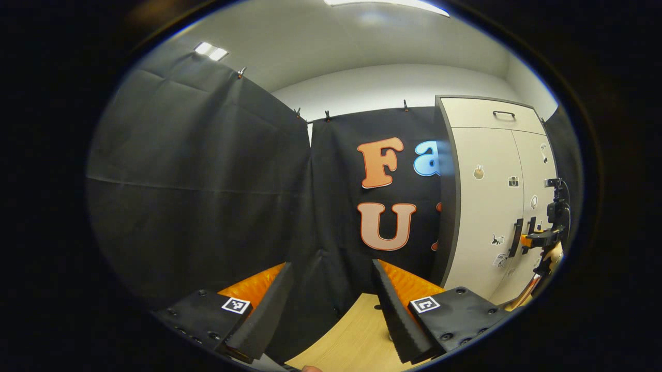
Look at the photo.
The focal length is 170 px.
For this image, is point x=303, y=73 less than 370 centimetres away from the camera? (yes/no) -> Yes.
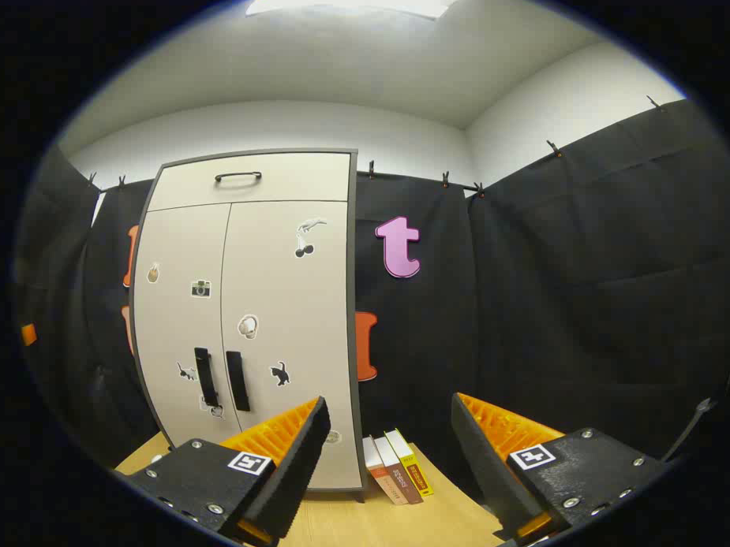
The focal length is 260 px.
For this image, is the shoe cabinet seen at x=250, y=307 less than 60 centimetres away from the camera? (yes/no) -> Yes.
